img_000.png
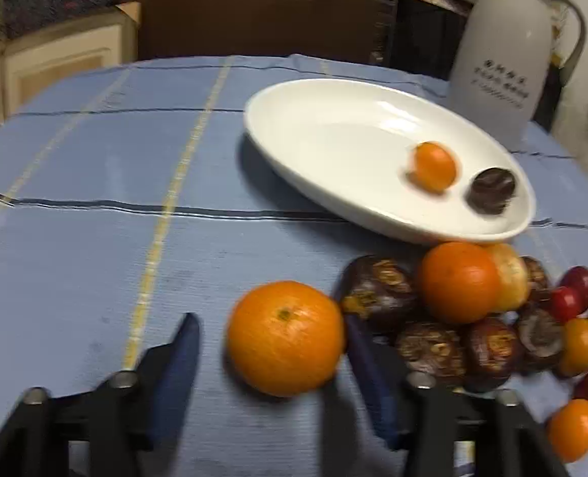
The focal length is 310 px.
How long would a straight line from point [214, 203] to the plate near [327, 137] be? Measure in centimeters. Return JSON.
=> {"answer_cm": 12.9}
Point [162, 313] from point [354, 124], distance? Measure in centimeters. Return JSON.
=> {"answer_cm": 25.8}
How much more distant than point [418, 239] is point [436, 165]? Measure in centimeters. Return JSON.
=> {"answer_cm": 5.3}
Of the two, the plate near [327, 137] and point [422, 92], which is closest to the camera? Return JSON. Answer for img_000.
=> {"answer": "plate near [327, 137]"}
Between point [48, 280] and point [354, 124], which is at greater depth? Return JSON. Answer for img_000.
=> {"answer": "point [354, 124]"}
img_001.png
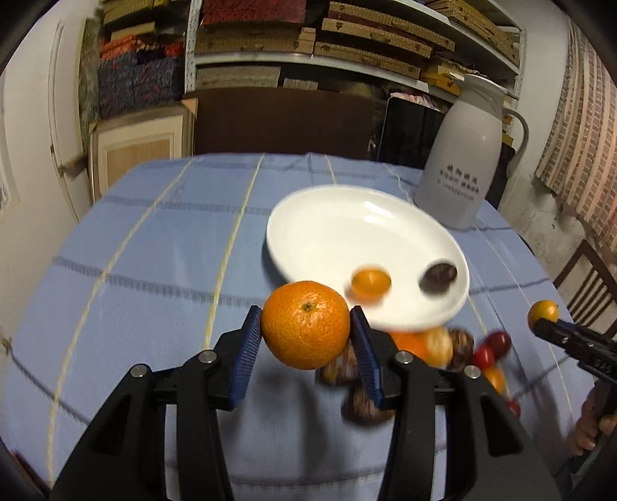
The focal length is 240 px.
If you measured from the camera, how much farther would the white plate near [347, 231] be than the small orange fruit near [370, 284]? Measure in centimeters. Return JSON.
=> {"answer_cm": 11.6}
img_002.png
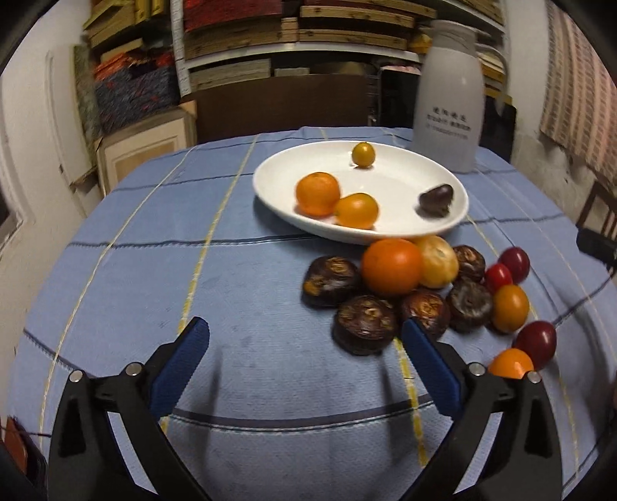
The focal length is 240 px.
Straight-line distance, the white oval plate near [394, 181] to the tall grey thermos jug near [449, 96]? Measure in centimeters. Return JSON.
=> {"answer_cm": 20.3}
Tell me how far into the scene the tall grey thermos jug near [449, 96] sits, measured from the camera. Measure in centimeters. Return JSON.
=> {"answer_cm": 27.7}
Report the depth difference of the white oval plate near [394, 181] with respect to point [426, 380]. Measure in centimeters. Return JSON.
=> {"answer_cm": 22.6}
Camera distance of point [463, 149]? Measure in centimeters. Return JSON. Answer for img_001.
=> {"answer_cm": 30.7}
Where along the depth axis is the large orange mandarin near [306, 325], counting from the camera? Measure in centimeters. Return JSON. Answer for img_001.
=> {"answer_cm": 9.9}
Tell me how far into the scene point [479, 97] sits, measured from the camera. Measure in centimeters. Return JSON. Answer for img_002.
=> {"answer_cm": 26.1}
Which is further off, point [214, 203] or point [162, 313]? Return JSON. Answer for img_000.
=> {"answer": "point [214, 203]"}
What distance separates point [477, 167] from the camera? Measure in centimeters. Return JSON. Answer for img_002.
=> {"answer_cm": 38.5}
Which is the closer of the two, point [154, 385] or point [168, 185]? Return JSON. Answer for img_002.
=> {"answer": "point [154, 385]"}
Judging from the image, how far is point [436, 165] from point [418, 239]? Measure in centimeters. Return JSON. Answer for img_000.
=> {"answer_cm": 8.7}
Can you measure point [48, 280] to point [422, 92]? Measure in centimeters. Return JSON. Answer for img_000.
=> {"answer_cm": 54.6}
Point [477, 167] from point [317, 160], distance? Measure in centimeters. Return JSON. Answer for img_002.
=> {"answer_cm": 35.6}
